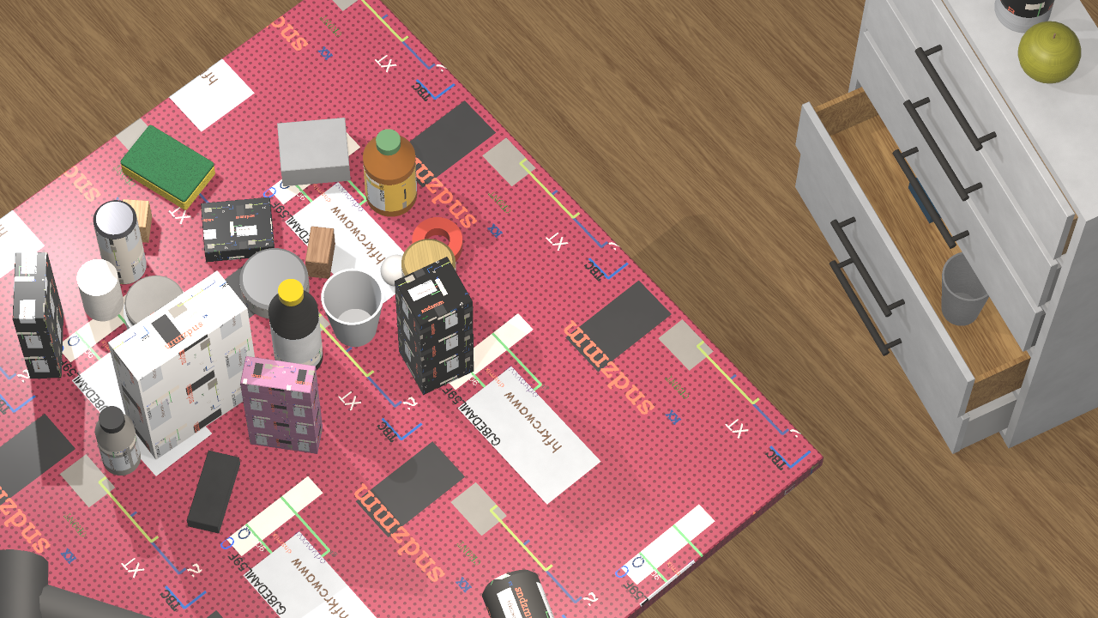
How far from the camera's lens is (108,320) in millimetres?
4247

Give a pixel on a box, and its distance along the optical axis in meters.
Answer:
(184, 364), 4.004 meters

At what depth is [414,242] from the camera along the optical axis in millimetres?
4166

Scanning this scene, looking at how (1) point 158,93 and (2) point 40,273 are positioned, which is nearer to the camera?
(2) point 40,273

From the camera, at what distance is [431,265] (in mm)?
4061

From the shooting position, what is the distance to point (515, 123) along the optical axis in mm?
5375

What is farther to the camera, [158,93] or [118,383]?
[158,93]

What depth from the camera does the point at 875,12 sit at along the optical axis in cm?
486.4

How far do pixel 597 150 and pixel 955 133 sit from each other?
2.524ft

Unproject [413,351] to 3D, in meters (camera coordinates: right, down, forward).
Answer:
(-0.163, 0.051, 4.137)

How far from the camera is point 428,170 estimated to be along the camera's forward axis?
434.3 cm

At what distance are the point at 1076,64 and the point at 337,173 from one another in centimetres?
99.2

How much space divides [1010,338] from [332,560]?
4.414 feet

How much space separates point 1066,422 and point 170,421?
1628mm

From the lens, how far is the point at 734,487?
4.16 meters

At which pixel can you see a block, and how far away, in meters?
(214,492), 4.126 meters

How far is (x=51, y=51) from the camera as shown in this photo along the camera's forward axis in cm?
541.9

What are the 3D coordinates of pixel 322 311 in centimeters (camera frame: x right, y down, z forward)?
(-28.2, 0.3, 425.6)
